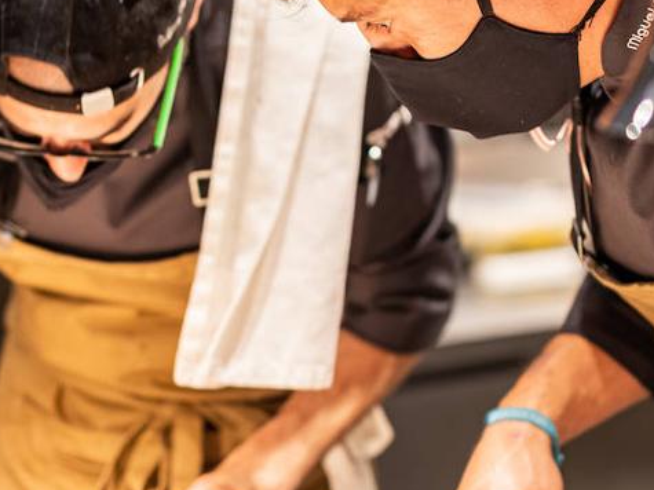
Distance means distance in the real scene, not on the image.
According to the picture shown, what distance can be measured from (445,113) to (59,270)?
71 cm

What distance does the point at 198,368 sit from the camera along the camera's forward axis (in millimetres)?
2201

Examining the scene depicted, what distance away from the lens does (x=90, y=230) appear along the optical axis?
2.25m

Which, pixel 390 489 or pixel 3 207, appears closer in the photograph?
pixel 3 207

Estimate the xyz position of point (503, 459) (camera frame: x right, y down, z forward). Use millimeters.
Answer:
(174, 213, 1891)

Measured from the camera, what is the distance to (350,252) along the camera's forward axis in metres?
2.28

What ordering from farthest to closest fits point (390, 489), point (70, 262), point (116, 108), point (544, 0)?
point (390, 489)
point (70, 262)
point (116, 108)
point (544, 0)

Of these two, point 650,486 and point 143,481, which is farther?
point 650,486

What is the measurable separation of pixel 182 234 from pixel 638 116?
4.20ft

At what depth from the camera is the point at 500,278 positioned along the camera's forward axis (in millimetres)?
3945

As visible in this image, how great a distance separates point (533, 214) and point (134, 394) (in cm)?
203

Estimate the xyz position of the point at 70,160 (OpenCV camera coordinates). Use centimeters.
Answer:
(-28, -9, 202)

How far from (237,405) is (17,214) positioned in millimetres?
365

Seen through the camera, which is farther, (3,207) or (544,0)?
(3,207)

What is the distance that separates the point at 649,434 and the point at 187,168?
204cm

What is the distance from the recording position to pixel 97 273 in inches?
89.6

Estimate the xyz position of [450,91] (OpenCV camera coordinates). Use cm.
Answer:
(11, -14, 171)

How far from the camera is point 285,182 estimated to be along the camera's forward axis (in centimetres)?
220

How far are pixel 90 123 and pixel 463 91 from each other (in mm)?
438

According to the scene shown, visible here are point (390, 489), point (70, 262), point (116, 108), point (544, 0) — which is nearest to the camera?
point (544, 0)

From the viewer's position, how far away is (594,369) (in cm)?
202

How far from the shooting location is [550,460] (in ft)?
6.24

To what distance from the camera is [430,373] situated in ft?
11.9
